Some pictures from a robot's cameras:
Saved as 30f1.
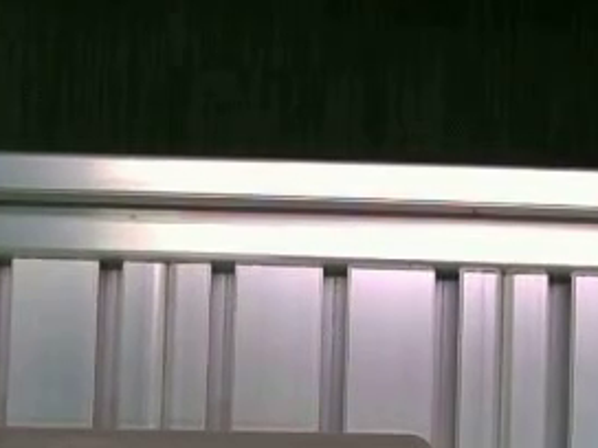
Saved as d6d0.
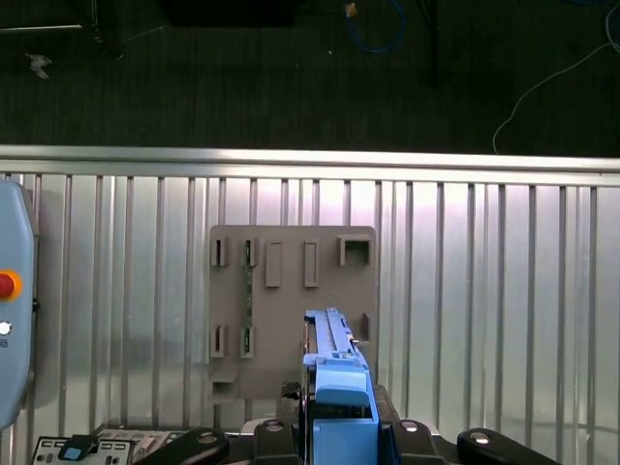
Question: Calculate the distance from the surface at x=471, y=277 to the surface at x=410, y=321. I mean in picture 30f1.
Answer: That's roughly 0.027 m.

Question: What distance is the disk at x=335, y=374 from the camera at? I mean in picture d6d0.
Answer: I'd say 0.130 m.

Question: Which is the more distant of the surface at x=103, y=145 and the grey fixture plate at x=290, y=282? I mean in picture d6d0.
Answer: The surface at x=103, y=145 is more distant.

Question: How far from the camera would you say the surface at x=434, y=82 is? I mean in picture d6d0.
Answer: Looks like 1.306 m.

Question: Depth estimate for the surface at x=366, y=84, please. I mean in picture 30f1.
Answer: It's about 1.119 m away.

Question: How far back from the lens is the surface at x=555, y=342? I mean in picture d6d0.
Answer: It's about 0.489 m away.

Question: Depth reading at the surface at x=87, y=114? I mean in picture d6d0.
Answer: Around 1.310 m.

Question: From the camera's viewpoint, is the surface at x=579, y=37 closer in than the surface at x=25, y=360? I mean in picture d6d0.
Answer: No

